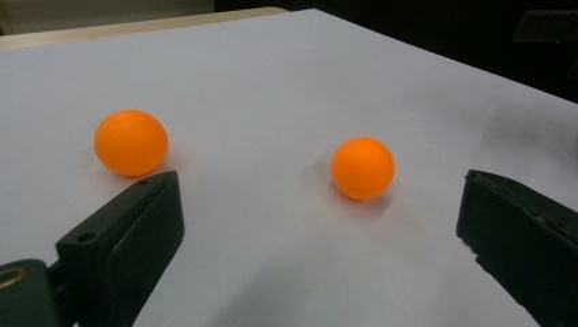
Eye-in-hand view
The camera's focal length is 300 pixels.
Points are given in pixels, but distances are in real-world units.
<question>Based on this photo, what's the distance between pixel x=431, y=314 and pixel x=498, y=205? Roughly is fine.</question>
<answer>10 centimeters</answer>
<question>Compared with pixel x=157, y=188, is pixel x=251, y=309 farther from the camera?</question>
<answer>yes</answer>
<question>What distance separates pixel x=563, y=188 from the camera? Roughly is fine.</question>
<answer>24 centimeters</answer>
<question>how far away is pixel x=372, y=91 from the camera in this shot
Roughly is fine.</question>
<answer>32 centimeters</answer>
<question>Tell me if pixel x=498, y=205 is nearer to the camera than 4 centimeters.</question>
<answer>no</answer>
